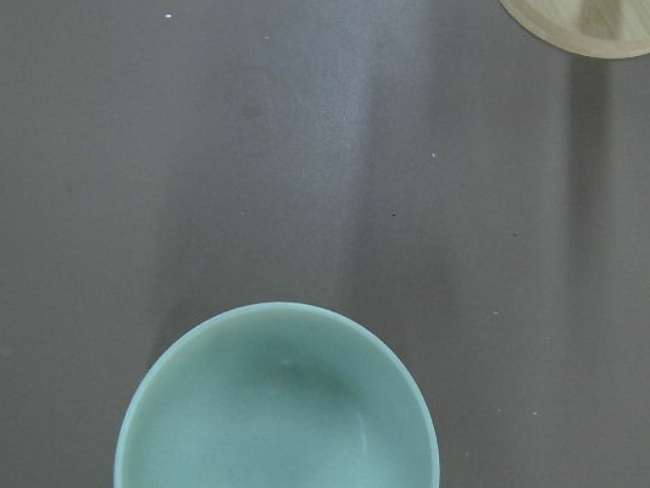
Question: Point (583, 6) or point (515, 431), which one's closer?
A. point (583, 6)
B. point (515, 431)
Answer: B

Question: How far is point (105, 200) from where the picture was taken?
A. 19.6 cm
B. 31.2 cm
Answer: B

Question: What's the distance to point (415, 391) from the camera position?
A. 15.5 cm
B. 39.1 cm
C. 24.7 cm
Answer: C

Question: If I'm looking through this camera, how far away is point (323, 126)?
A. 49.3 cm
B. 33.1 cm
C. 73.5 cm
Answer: B

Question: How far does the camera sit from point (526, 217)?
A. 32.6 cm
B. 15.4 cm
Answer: A

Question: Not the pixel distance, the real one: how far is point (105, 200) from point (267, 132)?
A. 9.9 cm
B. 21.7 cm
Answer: A

